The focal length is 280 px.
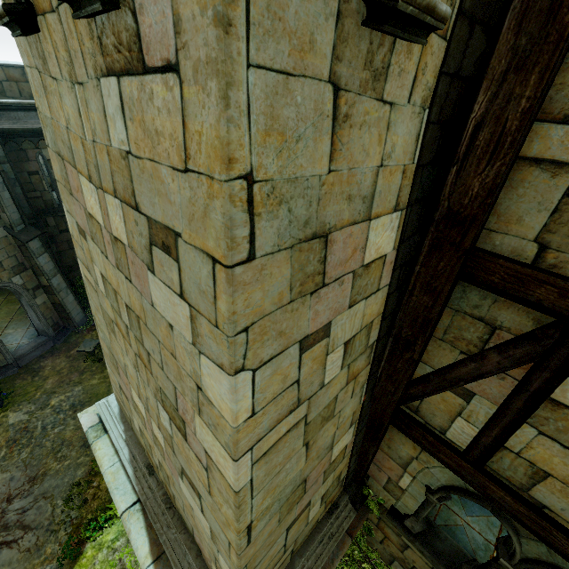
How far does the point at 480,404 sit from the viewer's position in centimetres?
304

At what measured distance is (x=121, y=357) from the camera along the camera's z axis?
13.1 feet

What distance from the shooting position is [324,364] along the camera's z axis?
94.5 inches

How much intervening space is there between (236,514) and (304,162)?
2676 mm

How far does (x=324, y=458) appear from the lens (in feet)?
11.2

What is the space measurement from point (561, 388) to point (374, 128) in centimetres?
272

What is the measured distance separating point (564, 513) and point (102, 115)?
525 centimetres

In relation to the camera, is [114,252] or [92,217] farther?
[92,217]

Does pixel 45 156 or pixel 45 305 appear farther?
pixel 45 305

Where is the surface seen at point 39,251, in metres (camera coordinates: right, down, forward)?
(-11.41, -1.55, 13.26)

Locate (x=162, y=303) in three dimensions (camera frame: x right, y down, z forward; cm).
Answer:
(-88, 14, 206)

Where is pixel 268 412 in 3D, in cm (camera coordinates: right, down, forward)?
(-12, 91, 202)

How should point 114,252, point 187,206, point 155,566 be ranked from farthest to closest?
1. point 155,566
2. point 114,252
3. point 187,206

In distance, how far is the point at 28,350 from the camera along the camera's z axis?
1385cm

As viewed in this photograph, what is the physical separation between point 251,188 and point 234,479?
2051 millimetres

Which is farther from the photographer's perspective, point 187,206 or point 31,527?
point 31,527

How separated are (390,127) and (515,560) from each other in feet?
16.1

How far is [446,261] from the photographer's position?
8.44ft

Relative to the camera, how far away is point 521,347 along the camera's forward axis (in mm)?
2537

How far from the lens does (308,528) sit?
416cm

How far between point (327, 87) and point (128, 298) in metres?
2.43

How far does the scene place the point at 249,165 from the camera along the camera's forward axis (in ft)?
3.79

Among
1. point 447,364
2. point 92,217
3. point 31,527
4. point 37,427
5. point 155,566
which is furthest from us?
point 37,427
